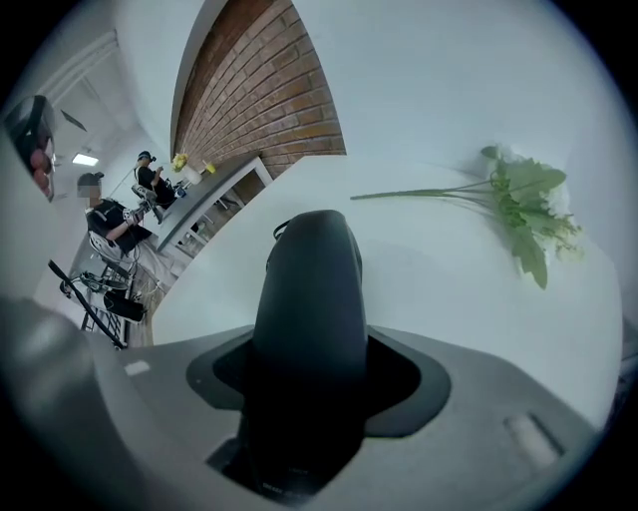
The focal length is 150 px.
[request] What's the range from the camera to the counter at (429,300)? Use millimeters.
[reply] Approximately 109 millimeters
[request] The spot at (266,231) and the handset at (307,290): which is further from the camera?
[reply] The spot at (266,231)
[request] How far does the camera sit from the spot at (352,190)? Use millimeters.
[reply] Approximately 233 millimeters
[request] Roughly how far is the counter at (429,300) from the spot at (352,190) in the actual scene? Use millimeters.
[reply] Approximately 194 millimeters
